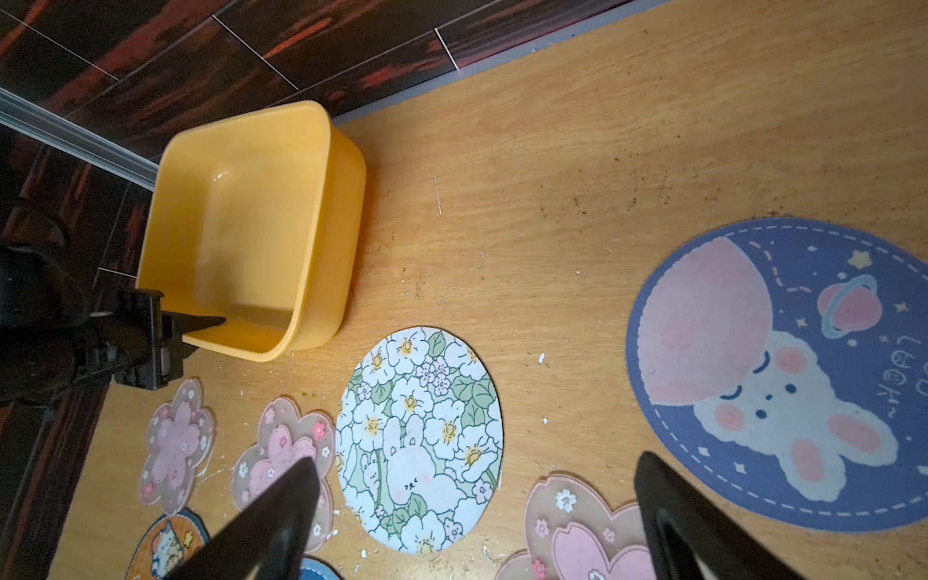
Query: State the lateral offset of the storage box @ x=347, y=226 with respect to the gripper tips. Reply in plain English.
Result: Roughly 12.4 cm left for the storage box @ x=347, y=226.
Query: find the forward offset of the moon coaster @ x=784, y=371 from the fingertips along the gripper's axis
Reply in plain English.
Result: Roughly 9.9 cm ahead of the tips.
Query: In order to align with the moon coaster @ x=784, y=371, should the arm translate left or right? Reply in plain English.
Result: Confirmed: right.
Query: Would the storage box @ x=347, y=226 remain out ahead of the end effector after it moves 11 cm forward? Reply YES or NO.
Result: YES
